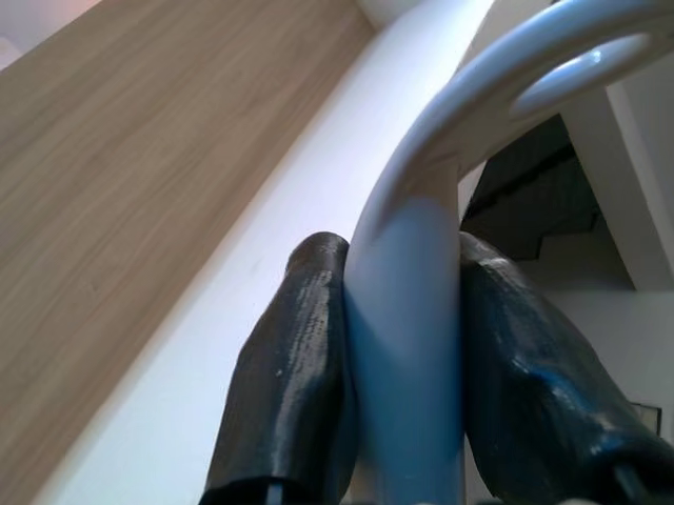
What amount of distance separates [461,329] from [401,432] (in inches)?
0.77

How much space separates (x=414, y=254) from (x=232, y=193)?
87.7cm

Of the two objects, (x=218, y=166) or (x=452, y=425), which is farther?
(x=218, y=166)

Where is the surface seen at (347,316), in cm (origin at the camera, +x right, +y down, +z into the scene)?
(0.1, 1.1, 6.9)

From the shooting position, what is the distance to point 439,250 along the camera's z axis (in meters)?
0.068

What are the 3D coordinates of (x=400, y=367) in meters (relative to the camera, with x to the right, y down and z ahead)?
(0.010, 0.019, 0.068)

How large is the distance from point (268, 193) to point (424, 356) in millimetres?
826

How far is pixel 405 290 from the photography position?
67 mm

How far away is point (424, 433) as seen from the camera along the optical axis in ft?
0.225

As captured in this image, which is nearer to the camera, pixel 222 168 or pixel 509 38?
pixel 509 38

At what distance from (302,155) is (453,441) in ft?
2.762

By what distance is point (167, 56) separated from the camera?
0.879m

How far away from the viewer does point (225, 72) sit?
0.937 metres

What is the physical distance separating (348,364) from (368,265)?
0.053ft

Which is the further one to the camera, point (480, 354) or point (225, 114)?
point (225, 114)

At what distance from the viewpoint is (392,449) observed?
69mm

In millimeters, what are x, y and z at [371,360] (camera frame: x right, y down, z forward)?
(5, 18, 68)

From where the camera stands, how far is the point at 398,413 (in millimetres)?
68

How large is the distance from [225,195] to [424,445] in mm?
876

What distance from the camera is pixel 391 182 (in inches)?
2.61

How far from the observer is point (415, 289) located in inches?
2.65
